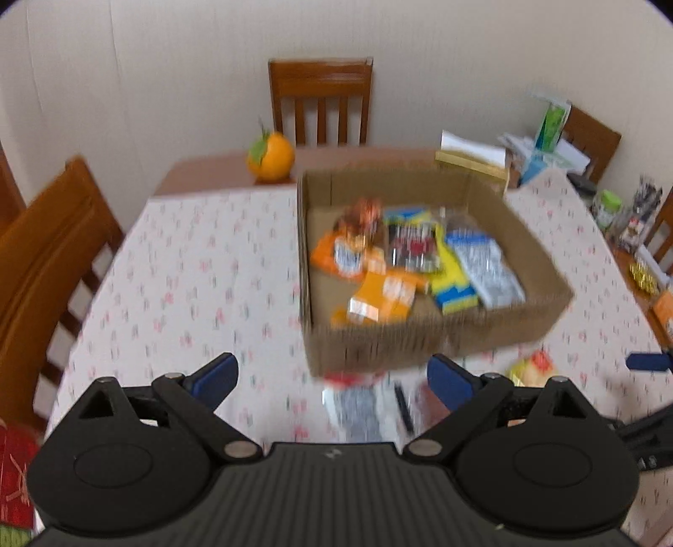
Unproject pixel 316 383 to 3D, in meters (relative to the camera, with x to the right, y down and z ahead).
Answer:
(-0.015, 0.087, 0.261)

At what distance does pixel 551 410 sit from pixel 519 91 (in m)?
1.527

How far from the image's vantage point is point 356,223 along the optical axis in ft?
1.179

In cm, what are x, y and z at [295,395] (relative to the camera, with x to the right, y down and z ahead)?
(-3.2, 9.6, 25.3)

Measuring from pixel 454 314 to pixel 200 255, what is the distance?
1.004 ft

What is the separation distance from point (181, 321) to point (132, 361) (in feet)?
0.230

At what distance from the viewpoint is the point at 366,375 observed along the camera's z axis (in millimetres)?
263

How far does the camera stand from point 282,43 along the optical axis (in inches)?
34.94

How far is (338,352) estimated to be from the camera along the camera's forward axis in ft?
0.747

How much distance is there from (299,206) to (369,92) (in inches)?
37.76

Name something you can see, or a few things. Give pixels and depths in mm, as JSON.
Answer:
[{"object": "blurred silver snack packet", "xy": [361, 405], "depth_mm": 230}, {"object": "brown wooden chair", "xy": [322, 101], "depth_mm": 1040}]

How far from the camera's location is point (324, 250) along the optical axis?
33.0 cm

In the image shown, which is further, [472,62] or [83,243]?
[472,62]

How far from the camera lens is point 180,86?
0.941m

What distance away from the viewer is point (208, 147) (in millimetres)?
1162

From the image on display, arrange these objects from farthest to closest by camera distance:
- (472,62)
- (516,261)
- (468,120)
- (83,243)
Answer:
(468,120)
(472,62)
(83,243)
(516,261)

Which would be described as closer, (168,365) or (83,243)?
(168,365)

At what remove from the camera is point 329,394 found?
243 millimetres
